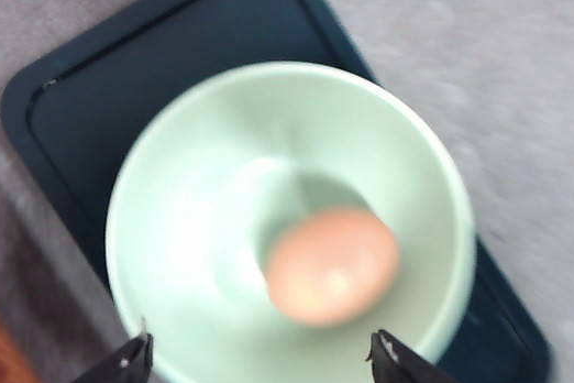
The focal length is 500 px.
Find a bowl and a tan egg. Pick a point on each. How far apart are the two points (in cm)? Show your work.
Bowl: at (198, 228), depth ≈ 23.4 cm
Tan egg: at (332, 266), depth ≈ 22.6 cm
Offset in the image plane ≈ 6.4 cm
Depth offset = 23.4 - 22.6 = 0.8 cm
Total distance = √(offset in the image plane² + depth offset²) = √(6.4² + 0.8²) = 6.4 cm
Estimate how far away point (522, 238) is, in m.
0.255
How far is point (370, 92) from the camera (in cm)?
19.5
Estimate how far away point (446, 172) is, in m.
0.193
